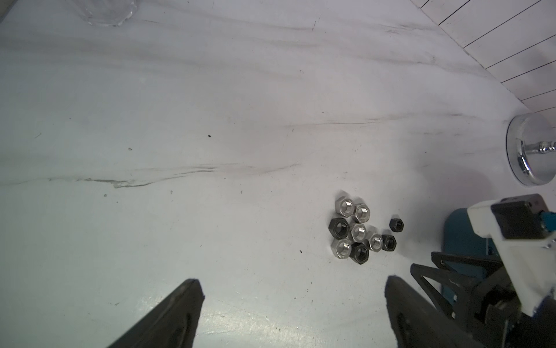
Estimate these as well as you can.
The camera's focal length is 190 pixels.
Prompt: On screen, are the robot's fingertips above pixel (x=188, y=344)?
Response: Yes.

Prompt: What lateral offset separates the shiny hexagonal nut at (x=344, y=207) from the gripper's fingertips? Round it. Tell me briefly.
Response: Best guess: 3 inches right.

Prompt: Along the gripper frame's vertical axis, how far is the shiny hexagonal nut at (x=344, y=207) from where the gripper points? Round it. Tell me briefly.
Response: Move the gripper 3 inches down.

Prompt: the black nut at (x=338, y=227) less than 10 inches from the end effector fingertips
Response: Yes.

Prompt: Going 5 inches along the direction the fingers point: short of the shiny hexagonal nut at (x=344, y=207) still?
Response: Yes.

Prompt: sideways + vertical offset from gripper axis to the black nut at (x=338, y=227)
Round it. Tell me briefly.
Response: The gripper should go 3 inches right and 4 inches down.

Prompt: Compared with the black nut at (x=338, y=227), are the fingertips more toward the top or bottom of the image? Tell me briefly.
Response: The fingertips are closer to the bottom edge than the black nut at (x=338, y=227).

